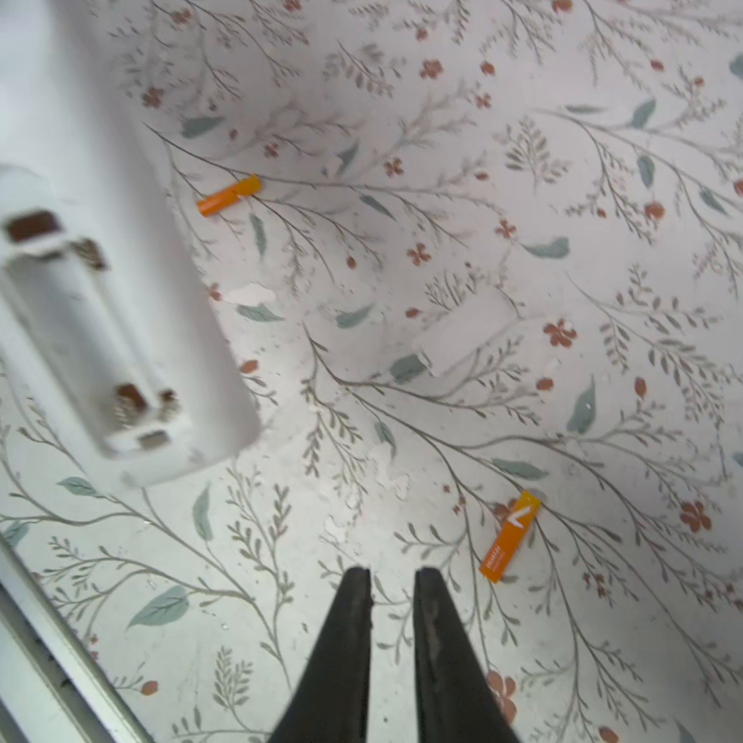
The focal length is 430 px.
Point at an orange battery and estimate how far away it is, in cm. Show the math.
Location: (520, 519)
Edges: (486, 577), (533, 496)
Apparent size = √((533 − 486)² + (577 − 496)²) = 94 px
Physical size ≈ 4.4 cm
Distance = focal length × physical size ÷ apparent size = 430 × 4.4 ÷ 94 = 20.1 cm
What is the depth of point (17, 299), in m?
0.10
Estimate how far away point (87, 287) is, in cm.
10.8
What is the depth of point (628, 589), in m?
0.20
